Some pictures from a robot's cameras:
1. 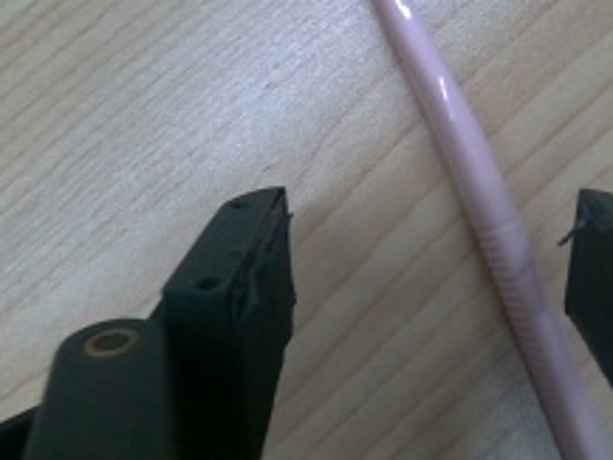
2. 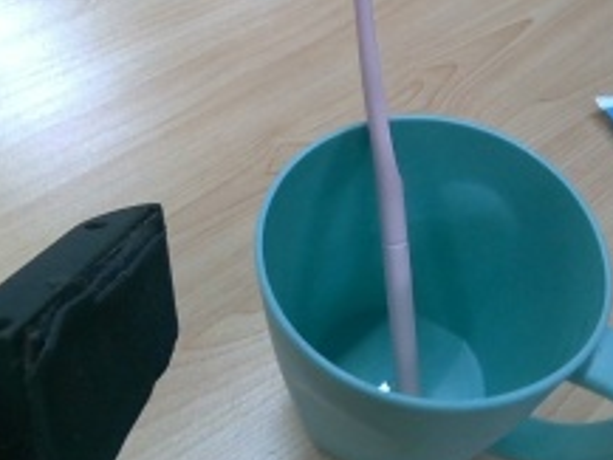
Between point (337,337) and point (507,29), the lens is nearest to point (337,337).
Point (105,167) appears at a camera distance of 29.6 cm.
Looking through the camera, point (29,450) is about 7.0 cm away.
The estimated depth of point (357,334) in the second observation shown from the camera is 23.4 cm.
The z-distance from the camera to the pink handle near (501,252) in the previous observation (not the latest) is 11.8 cm.
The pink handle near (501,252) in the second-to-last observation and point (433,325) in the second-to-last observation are 2.0 cm apart.
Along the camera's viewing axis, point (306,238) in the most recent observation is 18.2 cm out.
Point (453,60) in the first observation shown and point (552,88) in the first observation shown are 2.1 cm apart.
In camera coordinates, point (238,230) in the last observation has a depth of 27.4 cm.
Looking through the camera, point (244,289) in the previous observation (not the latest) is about 7.9 cm away.
